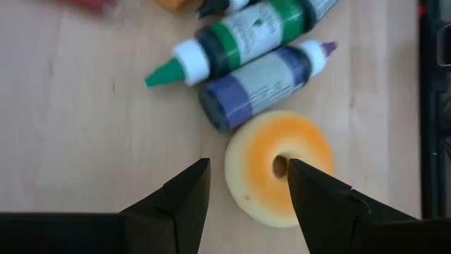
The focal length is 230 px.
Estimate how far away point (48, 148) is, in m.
0.142
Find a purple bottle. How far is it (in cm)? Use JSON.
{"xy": [238, 95], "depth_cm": 15.7}
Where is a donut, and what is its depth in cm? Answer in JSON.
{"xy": [279, 137], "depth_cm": 16.2}
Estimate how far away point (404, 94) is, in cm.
24.4
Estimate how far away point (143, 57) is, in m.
0.164
